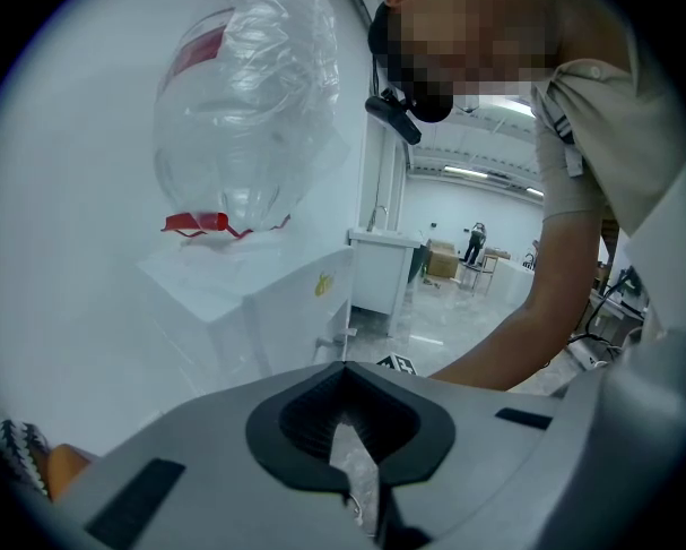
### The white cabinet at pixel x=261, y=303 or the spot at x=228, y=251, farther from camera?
spot at x=228, y=251

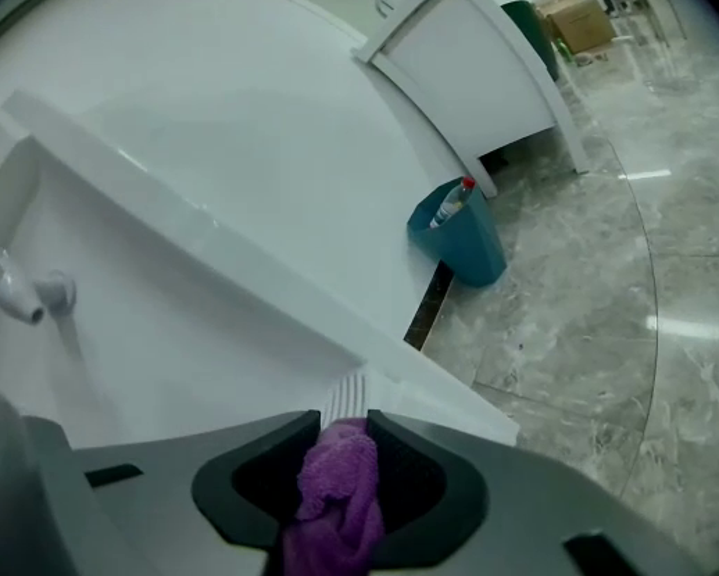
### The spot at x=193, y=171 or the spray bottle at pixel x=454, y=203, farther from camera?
spray bottle at pixel x=454, y=203

